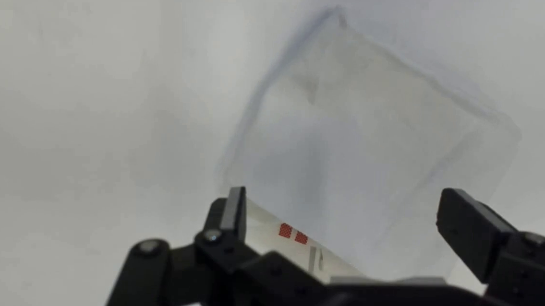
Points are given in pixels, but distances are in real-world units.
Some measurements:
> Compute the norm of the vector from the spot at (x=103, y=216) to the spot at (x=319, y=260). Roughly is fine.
Close to 20 centimeters.
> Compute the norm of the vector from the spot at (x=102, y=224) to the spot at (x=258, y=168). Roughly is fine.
Close to 17 centimeters.
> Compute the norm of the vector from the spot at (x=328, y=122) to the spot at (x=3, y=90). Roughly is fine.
Close to 27 centimeters.
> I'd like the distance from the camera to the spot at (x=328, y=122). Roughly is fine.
That's 26 centimeters.
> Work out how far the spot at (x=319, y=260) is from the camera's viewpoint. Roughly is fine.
I'd estimate 28 centimeters.
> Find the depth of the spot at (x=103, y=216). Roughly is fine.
Maybe 32 centimeters.
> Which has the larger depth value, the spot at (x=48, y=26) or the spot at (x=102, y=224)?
My answer is the spot at (x=102, y=224).
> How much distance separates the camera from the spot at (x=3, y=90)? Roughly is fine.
Depth: 29 centimeters.
